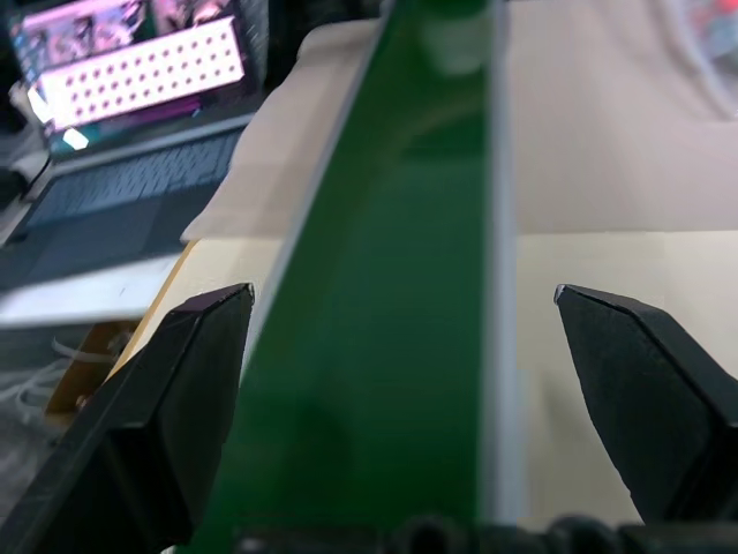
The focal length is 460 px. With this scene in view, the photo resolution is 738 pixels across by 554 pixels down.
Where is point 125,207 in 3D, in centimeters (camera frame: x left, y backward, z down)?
(28.2, -52.4, -8.0)

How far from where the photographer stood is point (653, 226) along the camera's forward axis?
24.5cm

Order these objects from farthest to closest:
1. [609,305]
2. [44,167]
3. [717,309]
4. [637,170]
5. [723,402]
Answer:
[44,167] → [637,170] → [717,309] → [609,305] → [723,402]

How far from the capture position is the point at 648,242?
0.778 feet

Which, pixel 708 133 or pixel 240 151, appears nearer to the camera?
pixel 708 133

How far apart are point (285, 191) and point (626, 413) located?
292mm

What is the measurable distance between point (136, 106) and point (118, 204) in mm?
175

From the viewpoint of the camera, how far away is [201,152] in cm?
55.9

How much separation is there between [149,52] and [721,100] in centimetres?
63.4

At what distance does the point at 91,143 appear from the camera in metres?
0.637

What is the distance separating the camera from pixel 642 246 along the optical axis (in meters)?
0.236

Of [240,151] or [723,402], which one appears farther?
[240,151]

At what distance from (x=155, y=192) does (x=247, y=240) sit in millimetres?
288

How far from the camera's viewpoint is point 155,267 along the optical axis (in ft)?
1.477

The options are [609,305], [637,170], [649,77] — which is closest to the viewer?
[609,305]

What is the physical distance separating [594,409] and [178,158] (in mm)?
578

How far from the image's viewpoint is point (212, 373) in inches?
3.08

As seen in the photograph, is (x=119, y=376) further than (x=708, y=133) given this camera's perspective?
No

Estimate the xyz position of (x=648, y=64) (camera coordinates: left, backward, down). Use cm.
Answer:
(-22.7, -36.3, -17.2)

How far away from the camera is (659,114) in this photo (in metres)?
0.315

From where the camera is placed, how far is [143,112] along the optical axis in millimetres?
618

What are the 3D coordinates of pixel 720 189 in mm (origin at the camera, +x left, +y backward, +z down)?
(-199, -254, -49)

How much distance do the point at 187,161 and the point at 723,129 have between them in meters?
0.524
